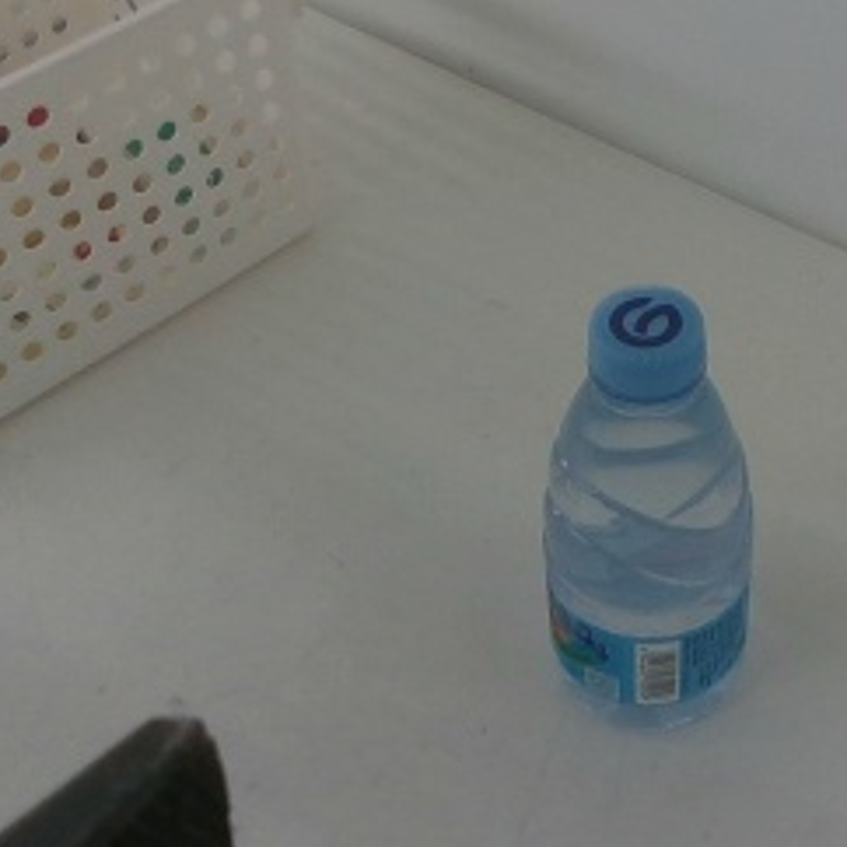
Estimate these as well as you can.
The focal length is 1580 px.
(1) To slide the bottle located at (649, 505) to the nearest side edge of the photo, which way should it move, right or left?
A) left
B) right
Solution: B
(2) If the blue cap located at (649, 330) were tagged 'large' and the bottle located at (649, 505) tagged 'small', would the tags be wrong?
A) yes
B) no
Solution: A
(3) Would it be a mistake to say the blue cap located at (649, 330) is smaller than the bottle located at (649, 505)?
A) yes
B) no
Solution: B
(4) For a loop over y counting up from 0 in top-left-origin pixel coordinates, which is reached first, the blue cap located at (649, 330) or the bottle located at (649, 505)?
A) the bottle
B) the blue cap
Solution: B
